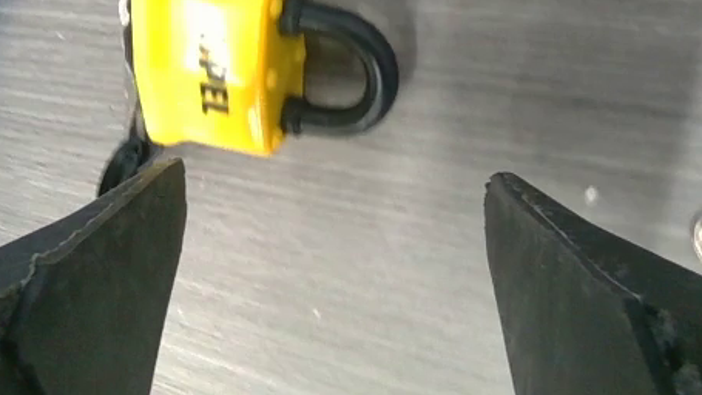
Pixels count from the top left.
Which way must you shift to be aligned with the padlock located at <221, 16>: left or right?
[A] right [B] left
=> B
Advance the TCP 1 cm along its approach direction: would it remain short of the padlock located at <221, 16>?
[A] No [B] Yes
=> B
